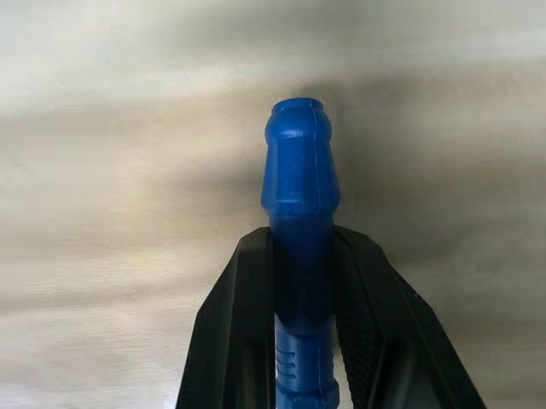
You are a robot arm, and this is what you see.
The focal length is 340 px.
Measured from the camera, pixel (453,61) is 0.11m away.
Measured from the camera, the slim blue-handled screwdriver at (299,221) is 0.08m away.
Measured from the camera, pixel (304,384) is 0.09m away.
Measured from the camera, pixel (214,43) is 0.11m away.
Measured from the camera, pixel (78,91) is 0.12m away.
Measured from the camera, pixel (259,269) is 0.07m away.
